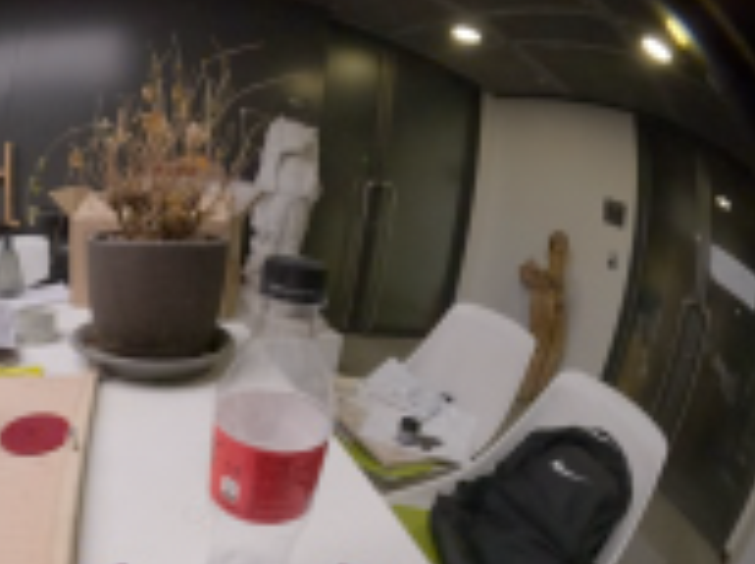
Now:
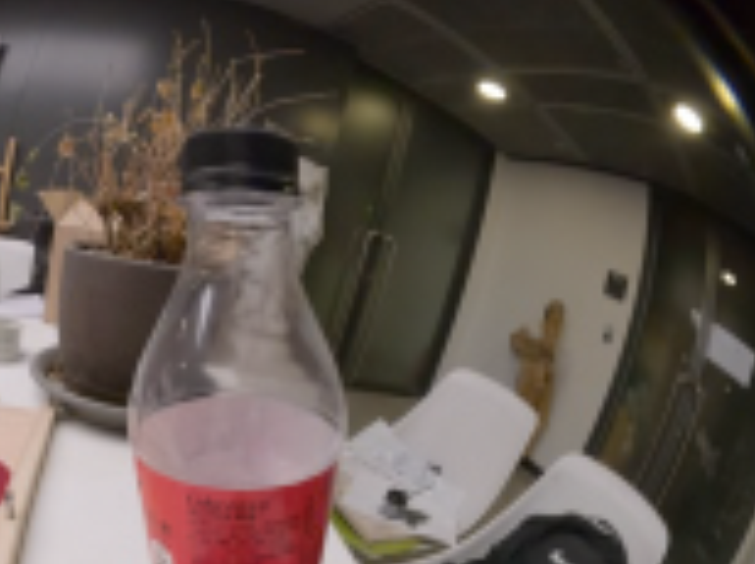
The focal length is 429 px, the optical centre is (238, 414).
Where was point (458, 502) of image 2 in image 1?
[471, 427]
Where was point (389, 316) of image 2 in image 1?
[399, 261]
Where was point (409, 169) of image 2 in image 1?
[398, 117]
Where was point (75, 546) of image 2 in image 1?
[127, 466]
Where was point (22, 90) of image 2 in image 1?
[8, 96]
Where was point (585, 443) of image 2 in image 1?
[601, 371]
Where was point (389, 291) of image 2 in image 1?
[396, 237]
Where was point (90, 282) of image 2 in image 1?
[113, 265]
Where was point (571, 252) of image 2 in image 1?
[567, 183]
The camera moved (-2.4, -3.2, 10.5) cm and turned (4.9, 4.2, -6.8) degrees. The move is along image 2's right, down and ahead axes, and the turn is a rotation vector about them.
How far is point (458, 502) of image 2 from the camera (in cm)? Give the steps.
Match in image 1: (471, 427)
Lens distortion: too large to triangulate
Estimated depth ~ 106.5 cm
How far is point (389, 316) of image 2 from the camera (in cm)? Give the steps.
Match in image 1: (399, 261)
Lens distortion: too large to triangulate
Estimated depth ~ 340.4 cm
